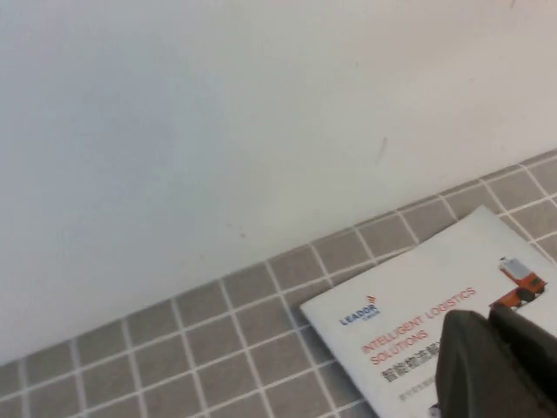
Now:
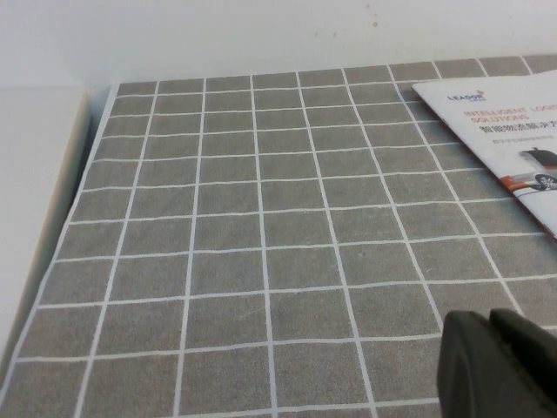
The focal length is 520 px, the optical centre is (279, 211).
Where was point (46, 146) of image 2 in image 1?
out of view
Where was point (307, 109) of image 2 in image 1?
[198, 371]
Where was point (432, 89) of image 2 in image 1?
[322, 310]
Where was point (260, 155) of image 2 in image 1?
out of view
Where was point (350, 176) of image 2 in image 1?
out of view
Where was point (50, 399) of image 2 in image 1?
out of view
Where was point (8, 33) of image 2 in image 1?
out of view
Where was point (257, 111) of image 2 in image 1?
[142, 390]
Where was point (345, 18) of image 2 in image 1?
[212, 243]
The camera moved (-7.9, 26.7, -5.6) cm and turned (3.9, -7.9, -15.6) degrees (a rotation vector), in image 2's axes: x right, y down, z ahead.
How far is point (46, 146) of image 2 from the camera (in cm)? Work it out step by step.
Same point in image 1: out of view, so can't triangulate
Depth: about 48.9 cm
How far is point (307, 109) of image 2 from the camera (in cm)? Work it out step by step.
Same point in image 1: (198, 371)
Lens distortion: small
With the camera's turn undone = (198, 371) rotated by (-3.9, 7.9, 15.6) degrees = (224, 389)
Shift in y = 389 - 109 = 280 px
Pixels from centre = 389 - 211 = 178 px
Depth = (focal length * move down - pixels from centre * move ahead) / shift = (520 * 26.7 - 178 * (-5.6)) / 280 = (13884 - (-996.8)) / 280 = 14880.8 / 280 = 53.1 cm
